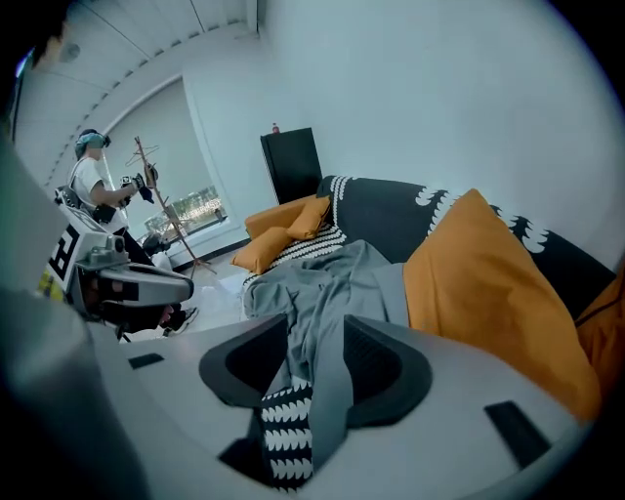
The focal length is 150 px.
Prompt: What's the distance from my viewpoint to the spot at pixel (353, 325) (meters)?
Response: 0.080 meters.

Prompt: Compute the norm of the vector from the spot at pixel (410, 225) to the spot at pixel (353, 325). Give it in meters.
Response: 0.387 meters.

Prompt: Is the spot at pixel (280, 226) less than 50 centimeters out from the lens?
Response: No.

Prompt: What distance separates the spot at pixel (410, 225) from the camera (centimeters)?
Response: 36.0 centimeters.

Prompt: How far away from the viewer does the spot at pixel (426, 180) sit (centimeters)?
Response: 33.3 centimeters.

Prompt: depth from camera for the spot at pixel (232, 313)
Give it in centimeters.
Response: 95.4 centimeters.

